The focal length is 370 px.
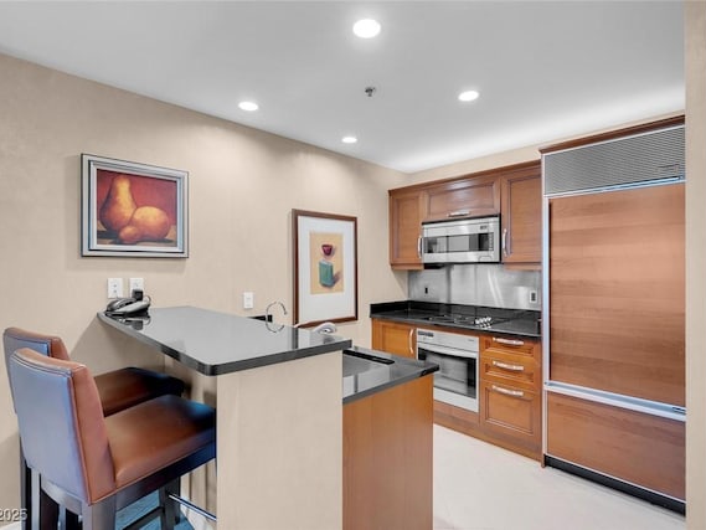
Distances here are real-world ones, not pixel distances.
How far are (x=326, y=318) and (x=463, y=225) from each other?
1.53 m

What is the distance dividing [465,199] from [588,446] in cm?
213

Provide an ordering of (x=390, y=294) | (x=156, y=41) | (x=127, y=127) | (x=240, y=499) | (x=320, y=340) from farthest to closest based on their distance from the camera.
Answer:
(x=390, y=294) > (x=127, y=127) > (x=156, y=41) > (x=320, y=340) > (x=240, y=499)

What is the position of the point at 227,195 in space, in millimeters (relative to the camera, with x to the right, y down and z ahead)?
(-947, -525, 2822)

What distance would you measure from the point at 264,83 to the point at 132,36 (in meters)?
0.71

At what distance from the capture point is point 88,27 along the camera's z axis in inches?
69.3

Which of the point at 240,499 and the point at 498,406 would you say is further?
the point at 498,406

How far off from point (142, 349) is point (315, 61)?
2036mm

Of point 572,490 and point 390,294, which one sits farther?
point 390,294

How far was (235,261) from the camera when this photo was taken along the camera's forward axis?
2.85 meters

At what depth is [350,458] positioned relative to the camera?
136 cm

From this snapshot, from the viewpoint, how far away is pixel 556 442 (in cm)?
256

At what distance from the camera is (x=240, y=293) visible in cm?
287

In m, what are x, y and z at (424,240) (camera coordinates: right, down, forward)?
(0.73, -0.25, 3.79)

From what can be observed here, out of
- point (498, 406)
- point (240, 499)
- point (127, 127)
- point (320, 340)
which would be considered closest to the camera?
point (240, 499)

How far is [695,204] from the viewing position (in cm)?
89

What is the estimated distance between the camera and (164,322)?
1.78m

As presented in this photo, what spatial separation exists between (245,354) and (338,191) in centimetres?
274

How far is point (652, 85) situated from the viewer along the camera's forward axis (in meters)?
2.29

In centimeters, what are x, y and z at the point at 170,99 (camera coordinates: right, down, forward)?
(-122, -110, 250)

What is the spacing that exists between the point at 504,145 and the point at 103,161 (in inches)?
124

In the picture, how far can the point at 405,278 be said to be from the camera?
171 inches

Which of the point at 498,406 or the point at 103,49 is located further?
the point at 498,406
